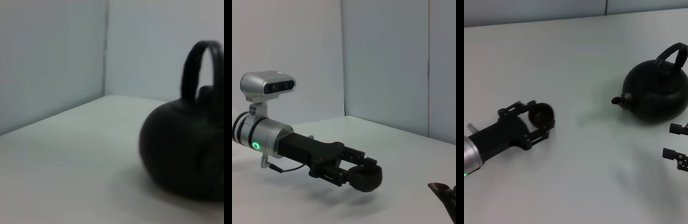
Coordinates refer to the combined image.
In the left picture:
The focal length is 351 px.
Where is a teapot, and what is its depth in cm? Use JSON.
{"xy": [199, 152], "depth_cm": 32.2}
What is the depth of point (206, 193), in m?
0.34
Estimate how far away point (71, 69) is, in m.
0.72
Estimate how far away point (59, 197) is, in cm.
36.6
